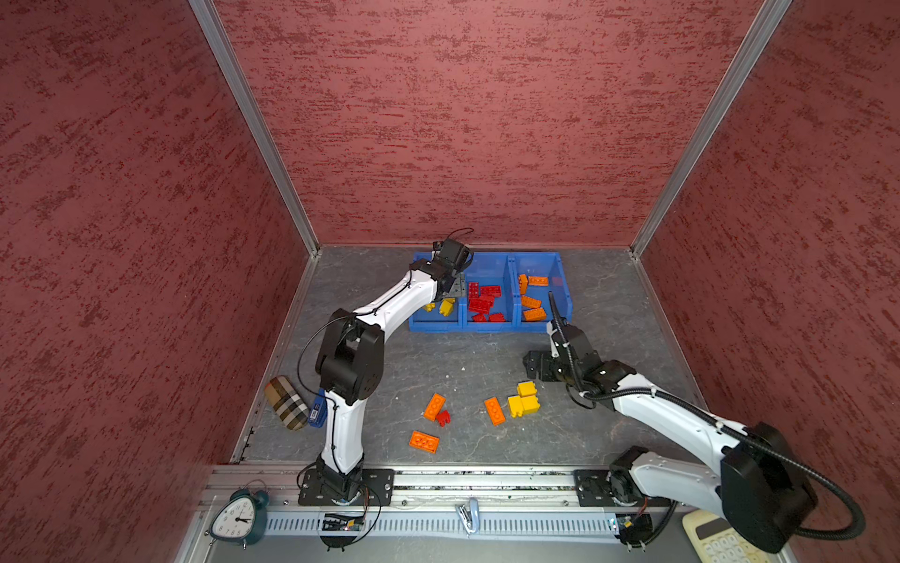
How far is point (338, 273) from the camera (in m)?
1.17
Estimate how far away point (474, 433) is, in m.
0.84
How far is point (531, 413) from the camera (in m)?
0.86
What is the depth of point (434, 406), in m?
0.87
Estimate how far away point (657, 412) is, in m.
0.53
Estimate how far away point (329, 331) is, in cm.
53.9
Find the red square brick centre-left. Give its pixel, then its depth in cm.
(481, 300), 106.4 cm
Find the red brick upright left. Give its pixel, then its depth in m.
(490, 292), 1.092 m
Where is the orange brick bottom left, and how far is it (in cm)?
(427, 443), 80.9 cm
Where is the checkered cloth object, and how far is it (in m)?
(295, 413), 0.836 m
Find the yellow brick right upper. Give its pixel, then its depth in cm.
(525, 389), 88.3 cm
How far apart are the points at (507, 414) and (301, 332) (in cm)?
65.6
